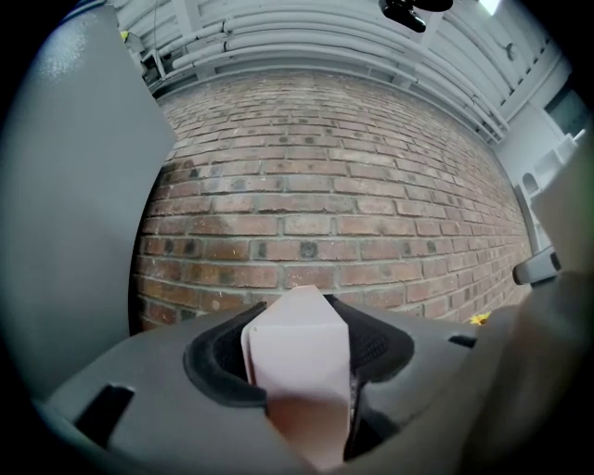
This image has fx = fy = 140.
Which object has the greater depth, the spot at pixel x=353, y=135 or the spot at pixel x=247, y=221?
the spot at pixel x=353, y=135
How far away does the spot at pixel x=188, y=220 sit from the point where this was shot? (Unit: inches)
12.3 in
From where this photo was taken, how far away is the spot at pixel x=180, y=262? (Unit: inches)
11.1 in
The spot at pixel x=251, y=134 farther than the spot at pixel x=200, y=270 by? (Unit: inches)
4.9 in
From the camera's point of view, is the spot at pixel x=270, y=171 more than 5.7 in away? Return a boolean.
true
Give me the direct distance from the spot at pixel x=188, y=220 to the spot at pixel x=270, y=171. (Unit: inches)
10.0 in
